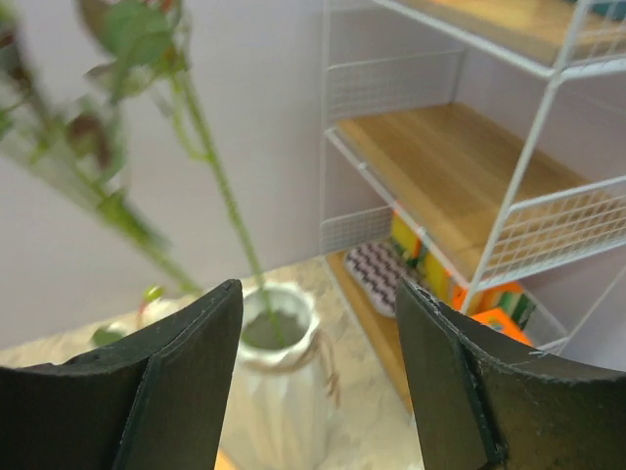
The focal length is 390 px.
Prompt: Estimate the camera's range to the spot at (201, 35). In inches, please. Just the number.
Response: 15

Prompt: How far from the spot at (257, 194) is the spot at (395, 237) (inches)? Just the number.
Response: 10

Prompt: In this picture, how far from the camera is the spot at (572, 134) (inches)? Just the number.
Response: 16

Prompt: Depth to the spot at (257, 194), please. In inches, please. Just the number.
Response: 21

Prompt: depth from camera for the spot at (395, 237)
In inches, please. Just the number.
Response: 25

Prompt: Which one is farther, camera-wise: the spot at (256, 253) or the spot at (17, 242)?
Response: spot at (256, 253)

